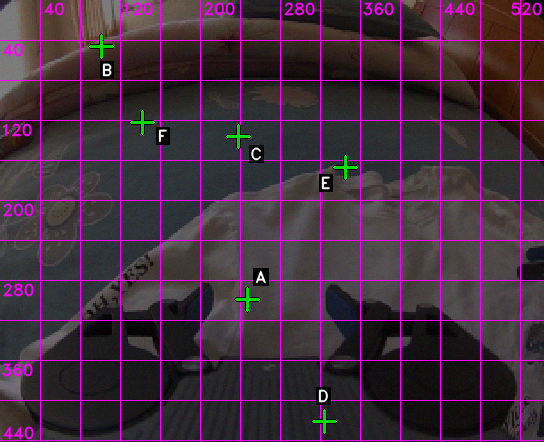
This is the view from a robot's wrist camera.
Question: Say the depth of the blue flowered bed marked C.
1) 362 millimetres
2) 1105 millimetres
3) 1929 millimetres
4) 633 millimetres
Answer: 1) 362 millimetres

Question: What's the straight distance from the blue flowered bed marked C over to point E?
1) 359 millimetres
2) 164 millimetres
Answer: 2) 164 millimetres

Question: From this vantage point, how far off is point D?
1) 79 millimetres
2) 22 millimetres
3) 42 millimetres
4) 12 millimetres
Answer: 3) 42 millimetres

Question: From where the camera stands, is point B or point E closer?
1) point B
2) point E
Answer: 2) point E

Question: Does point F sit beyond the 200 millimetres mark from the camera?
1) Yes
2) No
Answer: 1) Yes

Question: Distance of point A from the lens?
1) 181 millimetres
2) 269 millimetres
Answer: 1) 181 millimetres

